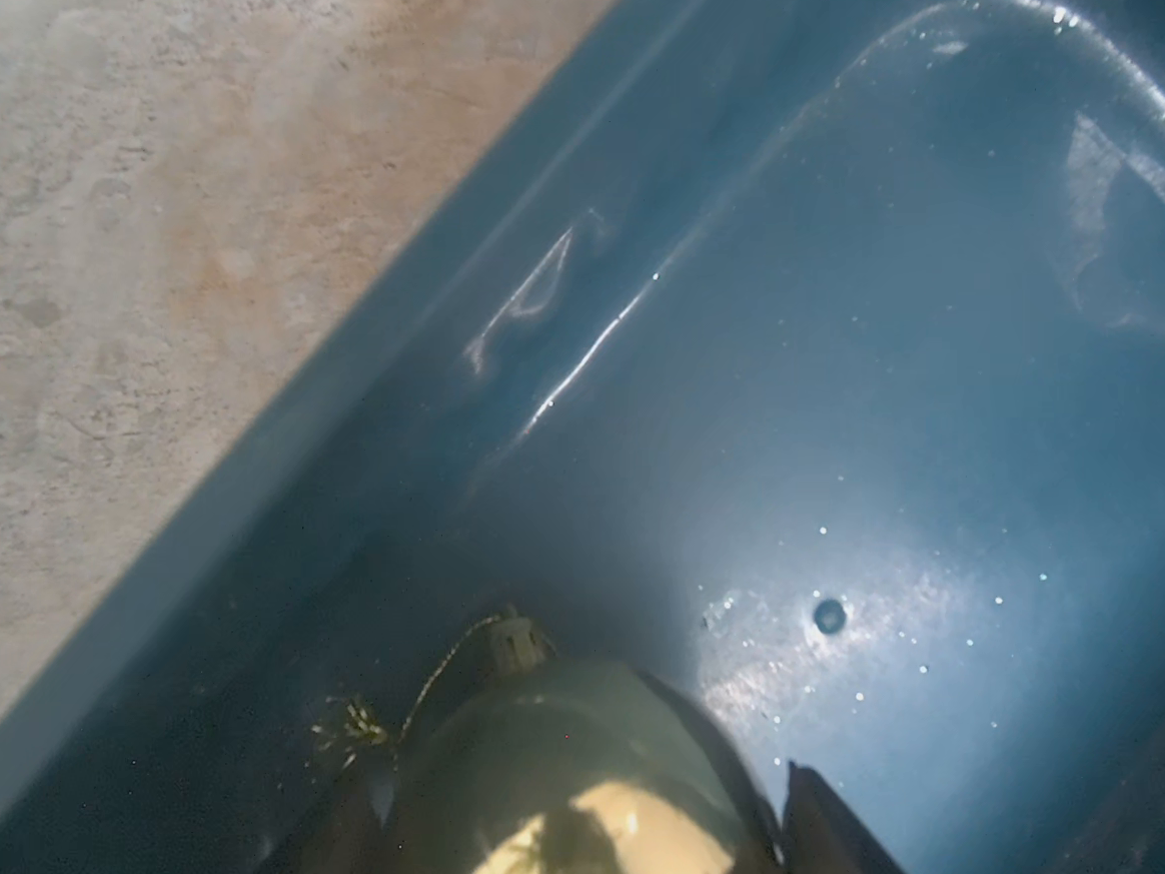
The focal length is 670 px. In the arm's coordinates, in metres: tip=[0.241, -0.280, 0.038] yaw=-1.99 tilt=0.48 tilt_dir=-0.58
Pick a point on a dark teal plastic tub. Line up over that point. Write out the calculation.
Dark teal plastic tub: pixel (996, 287)
Where the gripper would land: (580, 786)
Offset right in the image ≈ 0.079 m
Offset up in the image ≈ 0.070 m
Image right, in the arm's axes = (cos(yaw), sin(yaw)) = (cos(-1.99), sin(-1.99)) = (-0.407, -0.913)
Image up, in the arm's axes = (-sin(yaw), cos(yaw)) = (0.913, -0.407)
Move = offset right · image right + offset up · image up = 0.079 · (-0.407, -0.913) + 0.070 · (0.913, -0.407) = (0.032, -0.101) m
Goal = tip + move = (0.241, -0.280) + (0.032, -0.101) = (0.273, -0.381) m
Length of the move = √(0.032² + (-0.101)²) = 0.106 m
Lined up to begin with (within 0.02 m)? 0.106 ≥ 0.02, so no
